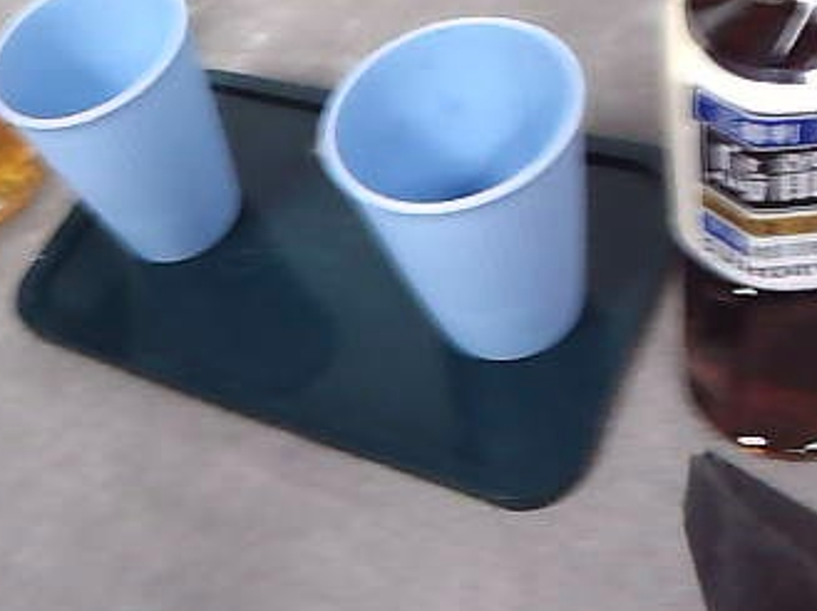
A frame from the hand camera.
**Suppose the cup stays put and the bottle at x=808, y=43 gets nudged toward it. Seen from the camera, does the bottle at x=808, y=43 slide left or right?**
left

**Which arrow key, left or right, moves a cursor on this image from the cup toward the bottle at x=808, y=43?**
right

